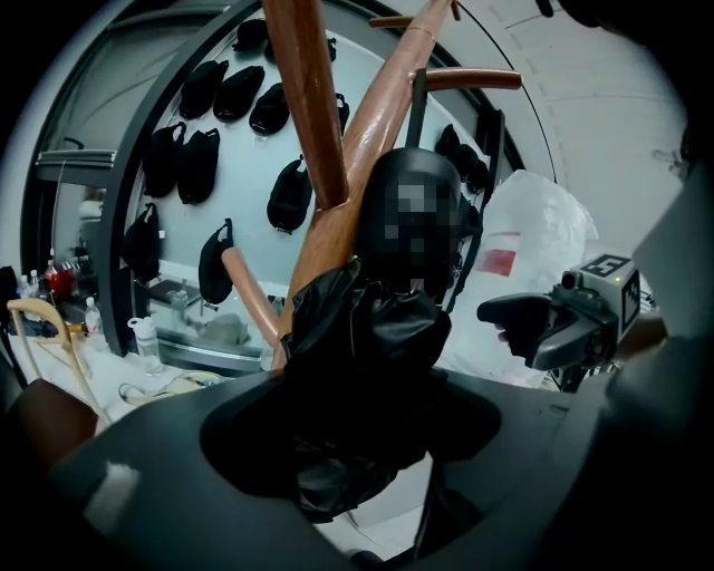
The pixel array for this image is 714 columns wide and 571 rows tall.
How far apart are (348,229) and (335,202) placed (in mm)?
16

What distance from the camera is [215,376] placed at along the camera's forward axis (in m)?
0.436

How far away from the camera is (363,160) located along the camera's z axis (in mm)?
77

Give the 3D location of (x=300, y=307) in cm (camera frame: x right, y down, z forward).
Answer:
(-3.3, 1.3, 9.5)

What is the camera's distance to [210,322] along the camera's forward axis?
27.17 inches

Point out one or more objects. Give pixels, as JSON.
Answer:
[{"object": "umbrella", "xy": [358, 367]}]

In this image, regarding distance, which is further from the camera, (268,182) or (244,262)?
(268,182)

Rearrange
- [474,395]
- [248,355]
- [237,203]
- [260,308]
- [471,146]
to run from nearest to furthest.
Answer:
[474,395]
[260,308]
[237,203]
[248,355]
[471,146]

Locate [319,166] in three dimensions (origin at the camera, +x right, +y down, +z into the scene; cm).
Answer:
(-1.6, -5.0, 6.2)

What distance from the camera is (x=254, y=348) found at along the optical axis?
71.9 centimetres

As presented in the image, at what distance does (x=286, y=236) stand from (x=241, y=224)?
16.3cm

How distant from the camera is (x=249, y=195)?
0.477m

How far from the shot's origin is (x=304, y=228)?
0.589 metres

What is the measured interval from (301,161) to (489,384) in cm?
69.1

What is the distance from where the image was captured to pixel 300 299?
9.6 centimetres

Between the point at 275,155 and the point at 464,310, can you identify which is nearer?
the point at 464,310

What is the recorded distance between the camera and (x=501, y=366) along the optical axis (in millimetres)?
267

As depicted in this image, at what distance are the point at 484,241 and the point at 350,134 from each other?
42.1 centimetres
